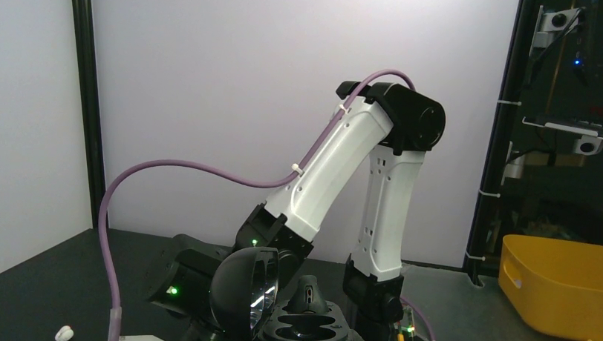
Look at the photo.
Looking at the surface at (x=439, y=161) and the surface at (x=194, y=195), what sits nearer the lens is the surface at (x=439, y=161).
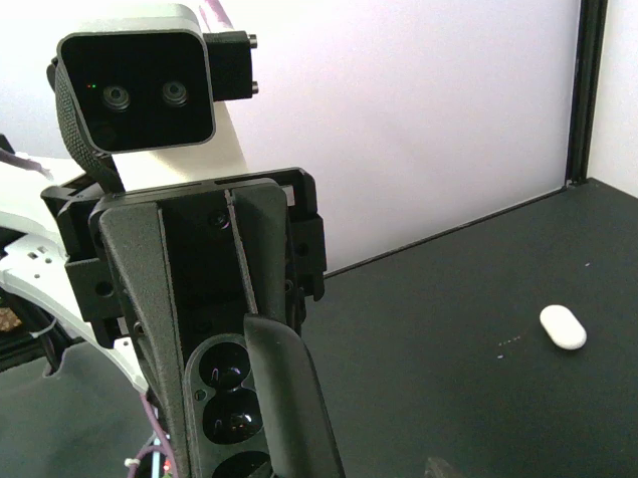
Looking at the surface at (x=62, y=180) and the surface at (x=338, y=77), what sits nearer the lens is the surface at (x=62, y=180).
